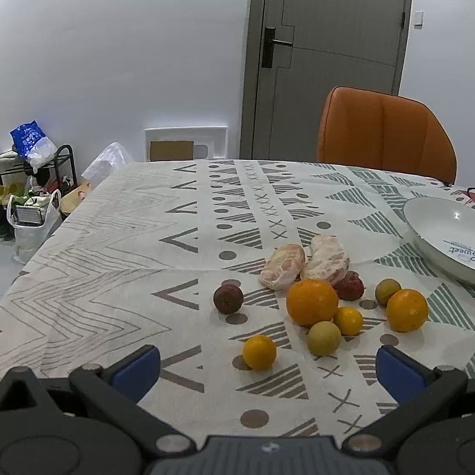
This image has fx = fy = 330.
A scan reads the image's pixels row by row starting from the bottom. Which does it reach first, the orange chair at column 383, row 131 or the yellow-green fruit at column 324, row 338?
the yellow-green fruit
Suppose the right side of the image were blacked out. Would the orange chair at column 383, row 131 be hidden?
yes
If a tool must reach the small orange fruit at column 259, row 351 from the side facing the orange chair at column 383, row 131, is that right or left, from the camera's view?
right
If the photo is cropped starting at the lower edge, would the small orange fruit at column 259, row 351 be removed before the orange chair at column 383, row 131?
yes
